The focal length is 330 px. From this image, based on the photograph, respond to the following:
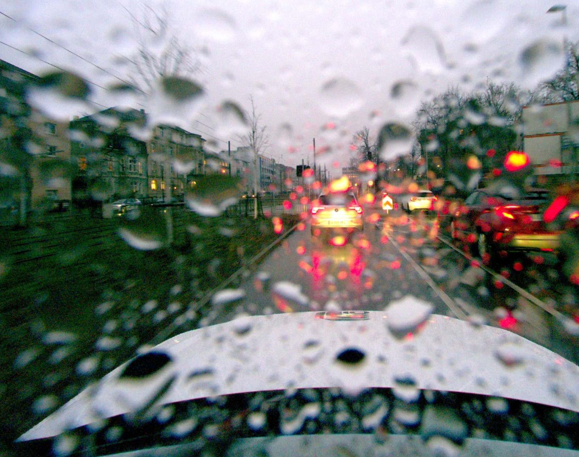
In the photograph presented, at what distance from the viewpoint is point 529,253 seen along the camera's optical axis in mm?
5467

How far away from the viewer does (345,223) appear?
9904 millimetres

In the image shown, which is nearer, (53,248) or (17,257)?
(17,257)

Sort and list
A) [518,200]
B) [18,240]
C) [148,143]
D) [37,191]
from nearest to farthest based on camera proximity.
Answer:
[518,200], [18,240], [37,191], [148,143]

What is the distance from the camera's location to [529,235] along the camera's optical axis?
5.44 m

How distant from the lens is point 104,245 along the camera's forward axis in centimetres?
1188

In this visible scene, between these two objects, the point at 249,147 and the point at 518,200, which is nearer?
the point at 518,200

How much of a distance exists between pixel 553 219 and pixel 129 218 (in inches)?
1000

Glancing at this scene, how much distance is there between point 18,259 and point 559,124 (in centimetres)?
3664

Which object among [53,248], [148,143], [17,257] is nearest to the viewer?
[17,257]

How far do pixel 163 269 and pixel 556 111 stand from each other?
3452 centimetres

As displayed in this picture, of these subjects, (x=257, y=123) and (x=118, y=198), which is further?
(x=118, y=198)

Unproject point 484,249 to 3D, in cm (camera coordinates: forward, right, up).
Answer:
(617, 384, -42)

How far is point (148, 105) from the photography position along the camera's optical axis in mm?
8181

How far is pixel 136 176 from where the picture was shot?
6313 centimetres

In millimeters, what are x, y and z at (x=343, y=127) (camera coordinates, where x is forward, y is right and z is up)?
(30347, 5174, 9478)

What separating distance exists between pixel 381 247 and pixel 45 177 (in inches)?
1744

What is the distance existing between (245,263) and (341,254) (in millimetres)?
4091

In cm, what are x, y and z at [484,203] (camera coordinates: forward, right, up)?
(582, 369, 45)

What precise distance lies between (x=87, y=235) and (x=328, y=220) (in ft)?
35.7

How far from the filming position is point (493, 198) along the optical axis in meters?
5.98

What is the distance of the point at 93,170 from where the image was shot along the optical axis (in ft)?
168

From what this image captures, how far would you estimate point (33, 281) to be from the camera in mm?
7199
